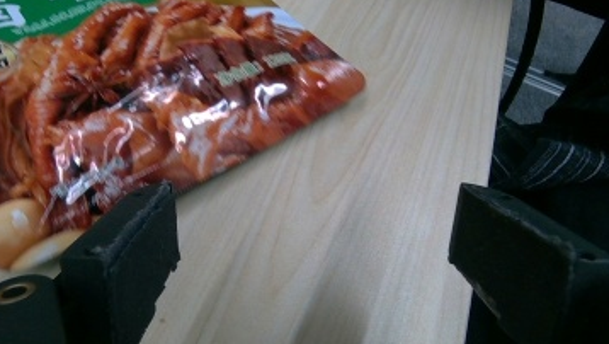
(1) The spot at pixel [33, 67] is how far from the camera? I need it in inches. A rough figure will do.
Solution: Estimated at 6 in.
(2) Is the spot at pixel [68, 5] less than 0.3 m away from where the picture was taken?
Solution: Yes
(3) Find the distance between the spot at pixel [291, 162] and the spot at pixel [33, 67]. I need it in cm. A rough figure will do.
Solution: roughly 11 cm
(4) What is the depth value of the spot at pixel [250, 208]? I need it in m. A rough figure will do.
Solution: It's roughly 0.15 m from the lens.
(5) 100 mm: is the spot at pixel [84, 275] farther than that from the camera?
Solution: No
